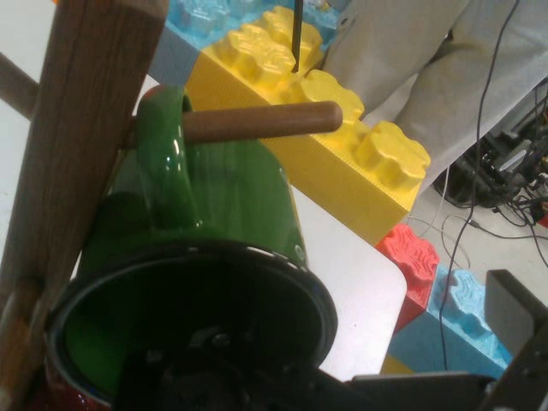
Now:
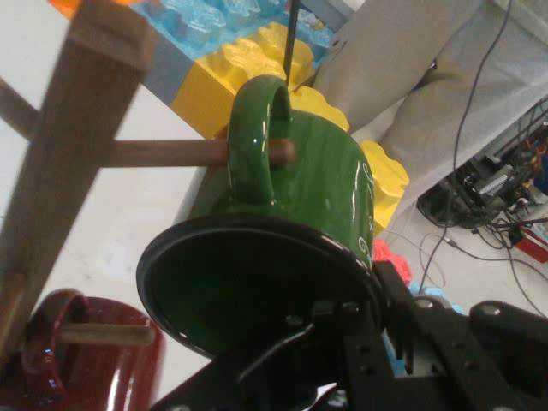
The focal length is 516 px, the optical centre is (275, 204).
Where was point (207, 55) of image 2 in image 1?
[213, 43]
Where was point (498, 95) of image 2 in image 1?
[520, 63]
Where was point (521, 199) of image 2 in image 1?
[541, 174]
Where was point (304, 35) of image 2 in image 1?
[310, 18]
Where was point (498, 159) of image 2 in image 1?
[516, 134]
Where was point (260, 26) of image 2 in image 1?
[265, 10]
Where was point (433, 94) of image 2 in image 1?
[451, 67]
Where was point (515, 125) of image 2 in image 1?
[531, 98]
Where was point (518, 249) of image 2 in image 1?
[541, 226]
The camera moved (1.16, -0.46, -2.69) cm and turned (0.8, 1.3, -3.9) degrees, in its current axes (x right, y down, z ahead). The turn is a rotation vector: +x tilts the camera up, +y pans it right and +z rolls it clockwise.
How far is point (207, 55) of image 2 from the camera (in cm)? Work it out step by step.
Same point in image 1: (213, 43)
Lens distortion: small
Corrected for the turn = (213, 43) rotated by (-0.8, -1.3, 3.9) degrees = (212, 46)
Disparity in y = 46 - 55 = -9 px, too small to triangulate
Depth by eye ≈ 90.4 cm
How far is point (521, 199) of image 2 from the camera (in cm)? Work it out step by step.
Same point in image 1: (541, 174)
Lens distortion: small
Corrected for the turn = (541, 174) rotated by (-0.8, -1.3, 3.9) degrees = (527, 199)
Disparity in x = 527 - 521 = 6 px, too small to triangulate
Depth by eye ≈ 201.2 cm
